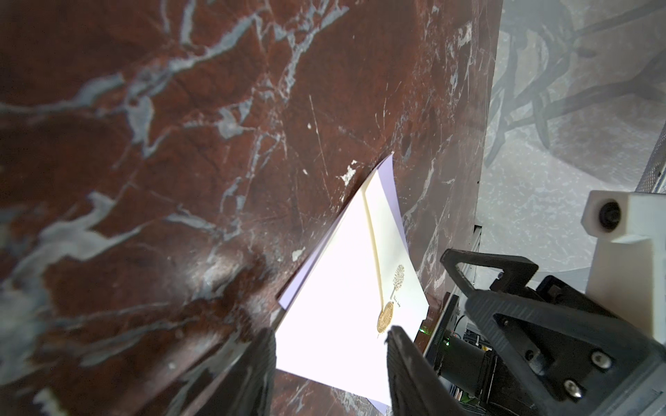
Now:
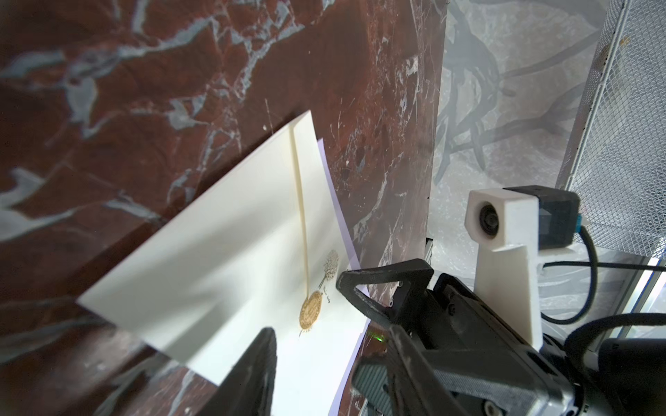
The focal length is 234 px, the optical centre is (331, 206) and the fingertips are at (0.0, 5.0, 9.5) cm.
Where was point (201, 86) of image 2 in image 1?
[247, 90]
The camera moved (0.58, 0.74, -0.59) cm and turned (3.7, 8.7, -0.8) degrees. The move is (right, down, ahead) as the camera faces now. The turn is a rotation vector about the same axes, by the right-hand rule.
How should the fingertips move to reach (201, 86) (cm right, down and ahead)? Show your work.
In image 1: (247, 90)
Lens distortion: small
Corrected for the turn = (247, 90) rotated by (-3.7, -8.7, 0.8) degrees = (209, 100)
Shift in y = 100 − 86 = 14 px
Pixels from centre = 100 − 206 = -106 px
Depth = (focal length × move down − pixels from centre × move ahead) / shift = (234 × 0.74 − (-106) × (-0.59)) / 14 = (173.16 − 62.54) / 14 = 110.62 / 14 = 7.9 cm
Right of the camera ≈ -4.4 cm
Down from the camera ≈ -3.8 cm
From the fingertips = (right, down, depth) − fingertips = (-4.4, -3.8, 7.9) − (0.0, 5.0, 9.5) = (-4.4, -8.8, -1.6) cm
Between the fingers? no
